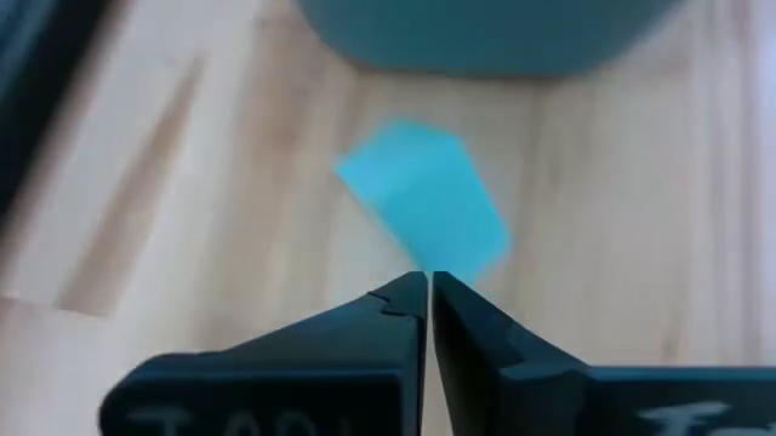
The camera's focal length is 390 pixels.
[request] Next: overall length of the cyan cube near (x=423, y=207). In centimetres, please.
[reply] 5.7 centimetres
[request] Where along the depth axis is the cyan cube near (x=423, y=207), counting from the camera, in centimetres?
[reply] 12.4 centimetres
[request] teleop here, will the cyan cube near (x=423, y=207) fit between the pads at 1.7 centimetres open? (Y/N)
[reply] N
